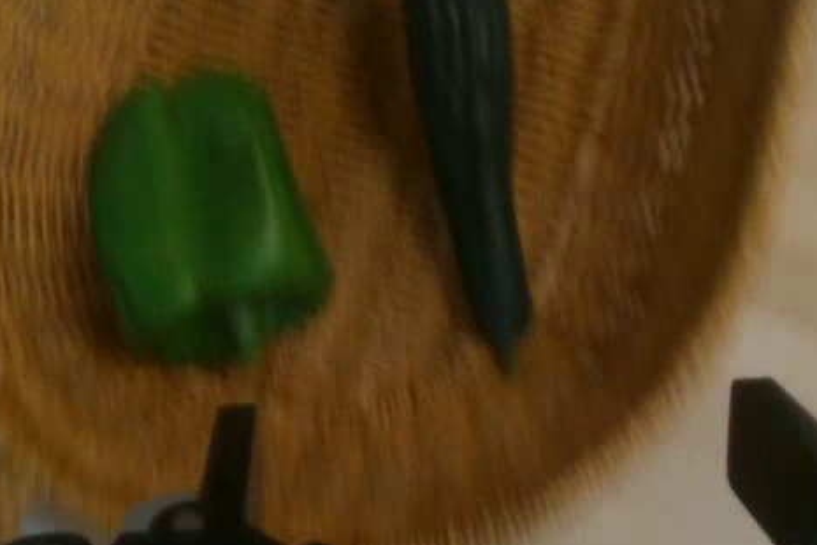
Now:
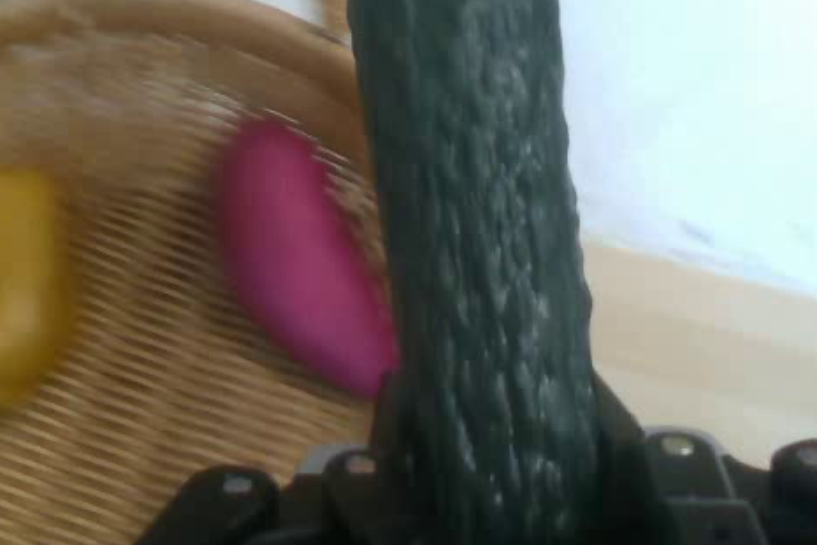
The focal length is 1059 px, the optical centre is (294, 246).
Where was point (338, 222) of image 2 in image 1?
out of view
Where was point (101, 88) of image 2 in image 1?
out of view
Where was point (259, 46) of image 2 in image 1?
out of view
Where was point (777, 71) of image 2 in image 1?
out of view
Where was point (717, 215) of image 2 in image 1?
out of view
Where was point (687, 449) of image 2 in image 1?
out of view
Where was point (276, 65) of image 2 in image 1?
out of view
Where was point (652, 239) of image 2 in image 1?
out of view
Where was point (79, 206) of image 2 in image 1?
out of view
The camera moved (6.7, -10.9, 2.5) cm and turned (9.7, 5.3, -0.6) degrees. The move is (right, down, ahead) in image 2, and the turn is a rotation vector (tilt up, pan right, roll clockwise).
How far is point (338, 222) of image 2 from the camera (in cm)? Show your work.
Match in image 1: out of view, so can't triangulate
Estimated depth ≈ 36.4 cm
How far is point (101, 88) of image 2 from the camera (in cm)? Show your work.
Match in image 1: out of view, so can't triangulate
Estimated depth ≈ 39.8 cm
